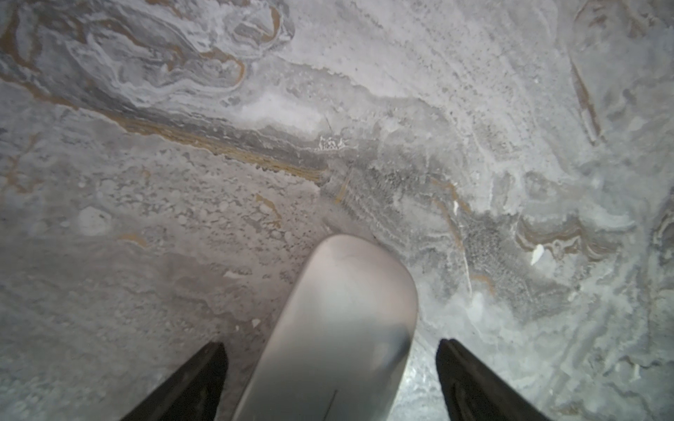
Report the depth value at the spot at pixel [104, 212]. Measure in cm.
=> 8.6 cm
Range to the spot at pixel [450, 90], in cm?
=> 12.1 cm
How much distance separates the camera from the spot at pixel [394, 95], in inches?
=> 4.5 in
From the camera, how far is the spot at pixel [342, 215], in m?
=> 0.108 m
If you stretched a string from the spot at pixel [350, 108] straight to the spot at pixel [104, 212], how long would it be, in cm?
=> 10.4 cm
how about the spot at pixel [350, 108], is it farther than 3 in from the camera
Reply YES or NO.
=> YES
